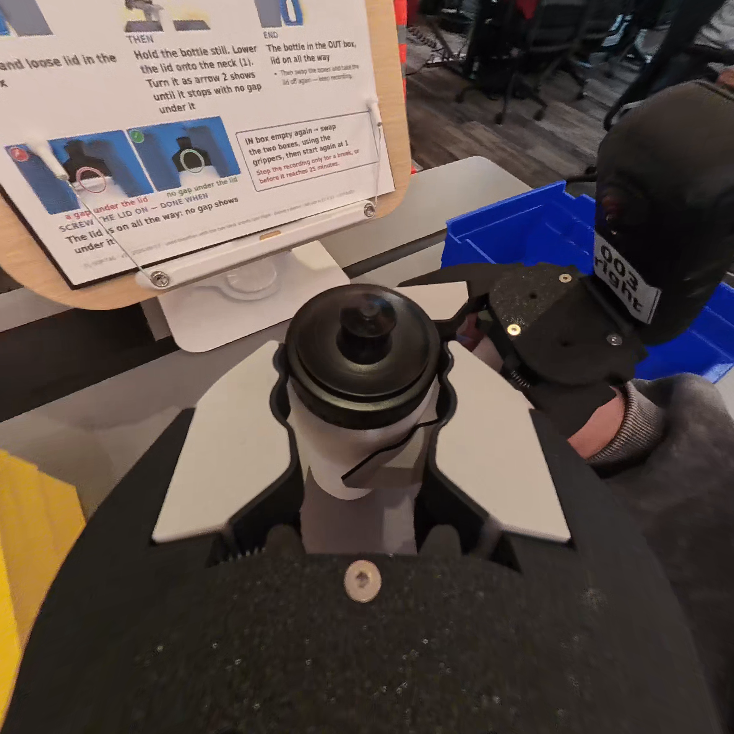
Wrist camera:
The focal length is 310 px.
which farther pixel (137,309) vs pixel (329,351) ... pixel (137,309)
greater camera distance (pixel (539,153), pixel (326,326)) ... pixel (539,153)
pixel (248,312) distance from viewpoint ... 38 centimeters
